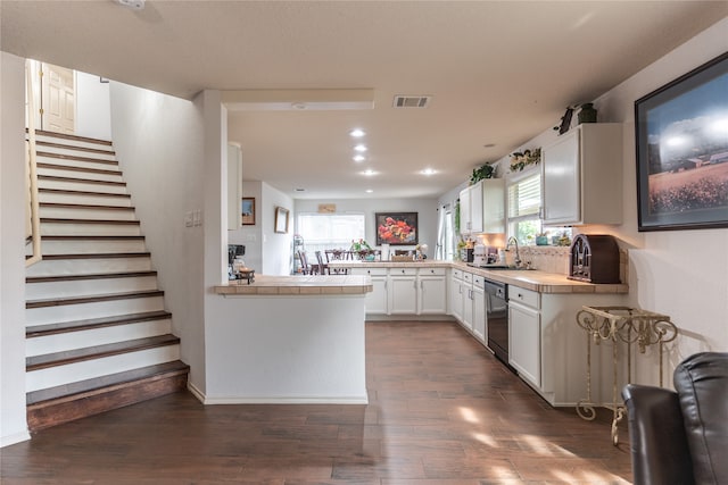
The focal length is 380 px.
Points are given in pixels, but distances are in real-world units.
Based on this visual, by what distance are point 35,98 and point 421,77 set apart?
18.7 feet

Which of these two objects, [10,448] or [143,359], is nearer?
[10,448]

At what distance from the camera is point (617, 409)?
2.29m

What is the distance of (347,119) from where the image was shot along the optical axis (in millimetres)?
3361

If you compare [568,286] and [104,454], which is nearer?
[104,454]

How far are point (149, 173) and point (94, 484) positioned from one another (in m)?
2.84

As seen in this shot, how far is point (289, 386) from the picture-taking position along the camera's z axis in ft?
8.93

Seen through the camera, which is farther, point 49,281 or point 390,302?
point 390,302

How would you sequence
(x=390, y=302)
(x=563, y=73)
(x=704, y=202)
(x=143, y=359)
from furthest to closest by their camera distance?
1. (x=390, y=302)
2. (x=143, y=359)
3. (x=563, y=73)
4. (x=704, y=202)

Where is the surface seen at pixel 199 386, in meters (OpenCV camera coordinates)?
(-1.23, 1.08, 2.81)

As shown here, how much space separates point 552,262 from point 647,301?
127 cm

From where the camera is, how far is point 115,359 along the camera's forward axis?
9.13ft

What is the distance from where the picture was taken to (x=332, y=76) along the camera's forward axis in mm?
2469

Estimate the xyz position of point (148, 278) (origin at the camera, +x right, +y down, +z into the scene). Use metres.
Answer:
(-2.04, 0.35, 3.57)

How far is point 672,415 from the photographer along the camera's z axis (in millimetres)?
1033

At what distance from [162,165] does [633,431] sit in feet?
12.5

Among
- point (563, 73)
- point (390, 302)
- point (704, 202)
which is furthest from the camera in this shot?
point (390, 302)

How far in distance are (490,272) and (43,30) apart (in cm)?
370

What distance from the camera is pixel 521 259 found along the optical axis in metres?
4.38

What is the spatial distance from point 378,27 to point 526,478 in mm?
2364

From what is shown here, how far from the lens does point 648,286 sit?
2.42 meters

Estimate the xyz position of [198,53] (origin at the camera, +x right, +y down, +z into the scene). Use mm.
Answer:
(-957, -1092, 2174)

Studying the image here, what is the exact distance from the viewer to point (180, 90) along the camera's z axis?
2705 mm
